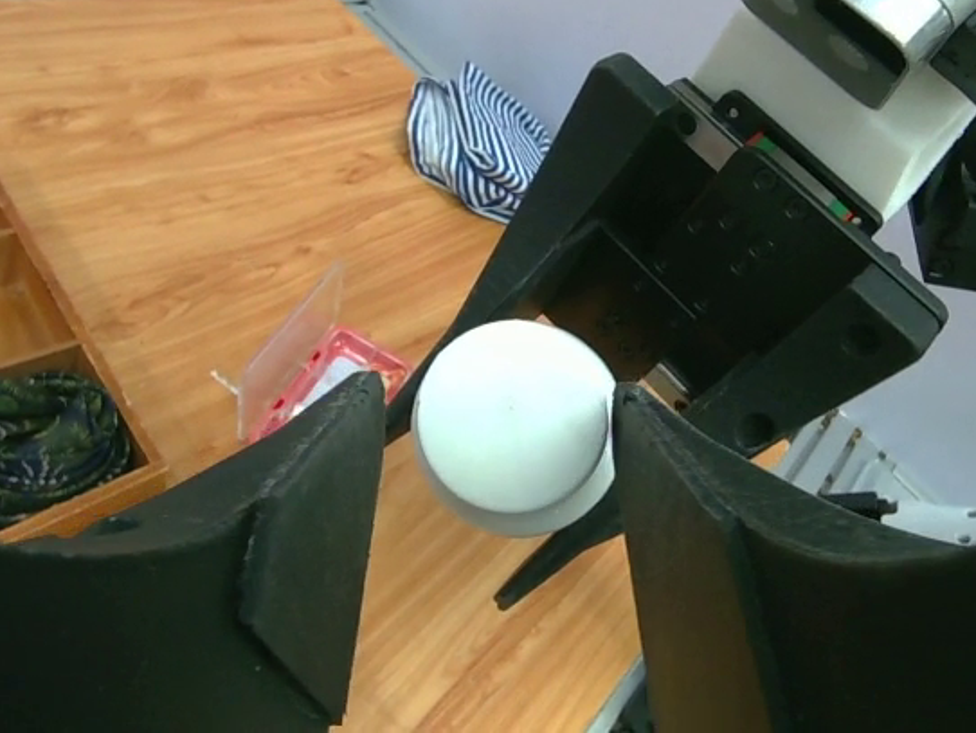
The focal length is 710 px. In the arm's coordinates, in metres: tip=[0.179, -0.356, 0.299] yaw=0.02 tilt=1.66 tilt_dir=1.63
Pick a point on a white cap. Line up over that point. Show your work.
White cap: at (512, 404)
Going straight down, the gripper lands at: (493, 394)
Offset right in the image ≈ 0.001 m
Offset up in the image ≈ -0.007 m
Image right, in the arm's axes = (cos(yaw), sin(yaw)) = (cos(0.02), sin(0.02)) = (1.000, 0.020)
Image up, in the arm's axes = (-sin(yaw), cos(yaw)) = (-0.020, 1.000)
Move = offset right * image right + offset up * image up = 0.001 * (1.000, 0.020) + (-0.007) * (-0.020, 1.000) = (0.001, -0.007) m
Goal = tip + move = (0.179, -0.356) + (0.001, -0.007) = (0.180, -0.363) m
Length of the move = sqrt(0.001^2 + (-0.007)^2) = 0.007 m
Lined up before moving (within 0.02 m)? 0.007 < 0.02, so yes
